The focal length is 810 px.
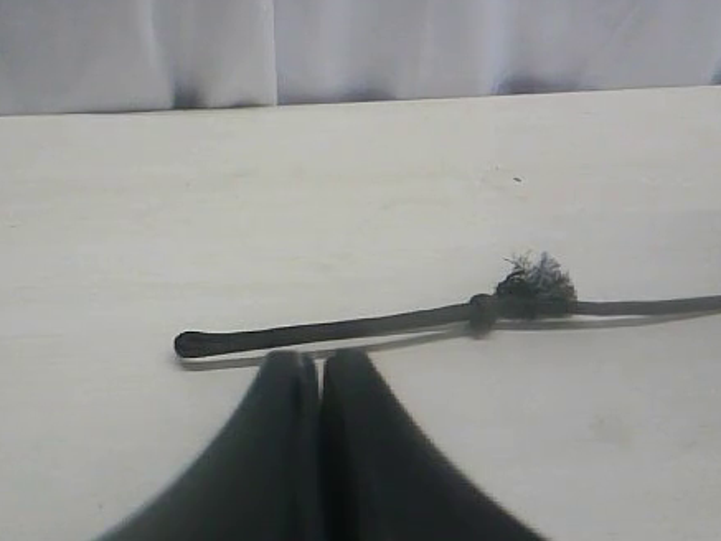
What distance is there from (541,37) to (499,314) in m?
0.351

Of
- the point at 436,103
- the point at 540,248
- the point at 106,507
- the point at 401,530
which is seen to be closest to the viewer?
the point at 401,530

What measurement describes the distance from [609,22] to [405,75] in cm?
18.4

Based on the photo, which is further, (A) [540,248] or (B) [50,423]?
(A) [540,248]

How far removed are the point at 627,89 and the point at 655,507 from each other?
476 millimetres

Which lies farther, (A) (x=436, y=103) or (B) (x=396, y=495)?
(A) (x=436, y=103)

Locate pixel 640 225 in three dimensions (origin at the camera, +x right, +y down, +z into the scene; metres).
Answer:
(0.184, -0.030, 0.545)

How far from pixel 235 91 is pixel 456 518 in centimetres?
64.4

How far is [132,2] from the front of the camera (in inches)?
24.50

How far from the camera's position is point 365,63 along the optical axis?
692 mm

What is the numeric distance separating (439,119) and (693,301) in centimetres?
27.9

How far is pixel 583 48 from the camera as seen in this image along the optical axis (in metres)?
0.725

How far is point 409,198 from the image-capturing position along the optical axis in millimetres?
572

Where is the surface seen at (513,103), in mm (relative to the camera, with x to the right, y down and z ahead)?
(134, -147, 713)

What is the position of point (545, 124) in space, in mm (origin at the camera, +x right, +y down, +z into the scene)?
(153, -121, 676)

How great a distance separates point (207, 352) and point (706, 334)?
10.61 inches

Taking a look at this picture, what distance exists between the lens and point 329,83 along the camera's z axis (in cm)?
69.9

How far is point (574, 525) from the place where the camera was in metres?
0.348

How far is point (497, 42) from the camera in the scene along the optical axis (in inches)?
27.67

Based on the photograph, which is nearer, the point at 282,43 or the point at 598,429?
the point at 598,429

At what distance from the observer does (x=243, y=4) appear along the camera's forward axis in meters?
0.638

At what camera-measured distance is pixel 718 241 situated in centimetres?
53.1

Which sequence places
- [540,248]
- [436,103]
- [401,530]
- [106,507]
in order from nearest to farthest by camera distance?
[401,530], [106,507], [540,248], [436,103]
